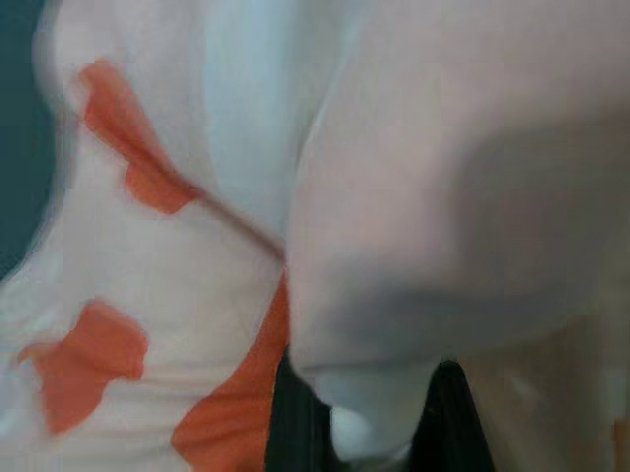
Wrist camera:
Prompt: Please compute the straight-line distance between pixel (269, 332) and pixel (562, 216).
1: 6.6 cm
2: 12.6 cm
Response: 1

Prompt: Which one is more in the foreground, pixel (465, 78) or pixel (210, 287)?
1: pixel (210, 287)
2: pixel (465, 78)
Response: 2

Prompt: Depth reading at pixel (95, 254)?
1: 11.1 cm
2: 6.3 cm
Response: 1

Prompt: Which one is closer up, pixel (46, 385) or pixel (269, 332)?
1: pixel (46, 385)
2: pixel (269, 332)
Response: 2

